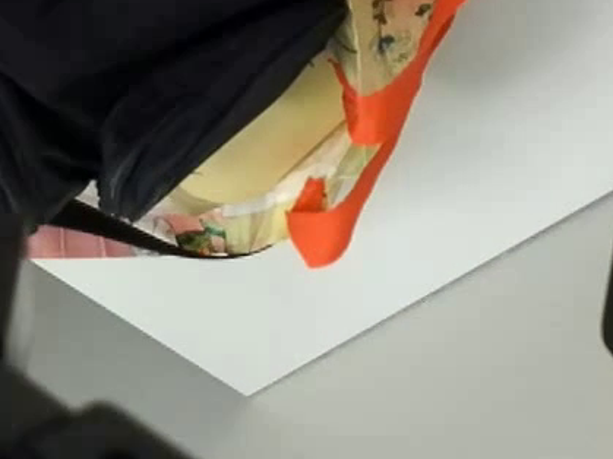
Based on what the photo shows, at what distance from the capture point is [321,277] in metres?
0.979

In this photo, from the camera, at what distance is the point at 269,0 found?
37.9cm

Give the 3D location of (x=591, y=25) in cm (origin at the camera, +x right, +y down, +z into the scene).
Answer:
(18.7, -13.8, 75.5)

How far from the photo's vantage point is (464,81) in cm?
79.9

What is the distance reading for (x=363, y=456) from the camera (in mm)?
956

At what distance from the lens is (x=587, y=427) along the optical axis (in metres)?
0.787

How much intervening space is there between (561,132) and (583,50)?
0.077 meters

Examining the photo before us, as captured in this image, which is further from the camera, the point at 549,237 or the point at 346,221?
the point at 549,237

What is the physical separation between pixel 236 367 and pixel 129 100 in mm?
756

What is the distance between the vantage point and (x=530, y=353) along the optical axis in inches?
33.95

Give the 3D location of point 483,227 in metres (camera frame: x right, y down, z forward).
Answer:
(0.139, -0.003, 0.909)

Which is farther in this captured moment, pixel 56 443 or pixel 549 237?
pixel 549 237

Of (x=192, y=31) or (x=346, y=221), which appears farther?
(x=346, y=221)

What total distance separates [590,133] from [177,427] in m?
0.610

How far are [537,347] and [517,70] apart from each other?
21.3cm

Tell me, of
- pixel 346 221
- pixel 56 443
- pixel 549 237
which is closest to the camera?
pixel 56 443

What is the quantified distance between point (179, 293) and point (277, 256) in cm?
11.5

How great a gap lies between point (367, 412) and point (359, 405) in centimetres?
1.7

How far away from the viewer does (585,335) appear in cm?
82.7

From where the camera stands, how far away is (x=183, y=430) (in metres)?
1.216

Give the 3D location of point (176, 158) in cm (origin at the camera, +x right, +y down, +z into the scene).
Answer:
(-4.8, -2.6, 39.6)

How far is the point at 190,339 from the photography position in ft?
3.518

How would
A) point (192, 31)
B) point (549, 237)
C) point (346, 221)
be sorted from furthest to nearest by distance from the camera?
1. point (549, 237)
2. point (346, 221)
3. point (192, 31)
